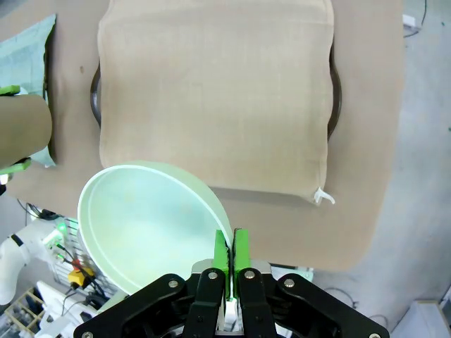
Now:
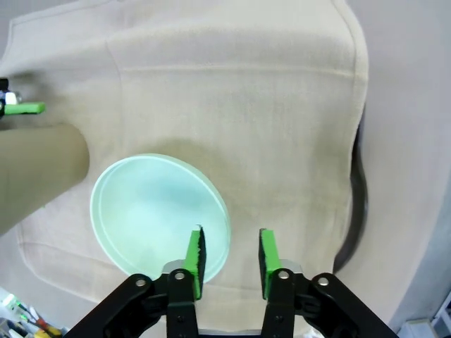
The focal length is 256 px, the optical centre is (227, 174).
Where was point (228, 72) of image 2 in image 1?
[264, 23]
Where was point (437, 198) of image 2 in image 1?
[395, 100]
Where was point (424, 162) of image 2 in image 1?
[380, 75]
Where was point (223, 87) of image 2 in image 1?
[261, 31]
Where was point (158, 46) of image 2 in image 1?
[227, 9]
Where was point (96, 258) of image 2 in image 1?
[167, 144]
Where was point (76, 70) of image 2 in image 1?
[173, 20]
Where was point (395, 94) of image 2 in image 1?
[355, 35]
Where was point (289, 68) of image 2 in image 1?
[295, 22]
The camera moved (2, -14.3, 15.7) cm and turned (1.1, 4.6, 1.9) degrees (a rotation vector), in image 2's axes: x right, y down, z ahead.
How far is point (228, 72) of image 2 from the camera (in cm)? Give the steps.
Same point in image 1: (264, 23)
Lens distortion: too large to triangulate
Estimated depth ≈ 19.1 cm
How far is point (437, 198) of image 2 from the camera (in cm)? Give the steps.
Same point in image 1: (395, 100)
Lens distortion: too large to triangulate
Estimated depth ≈ 19.7 cm
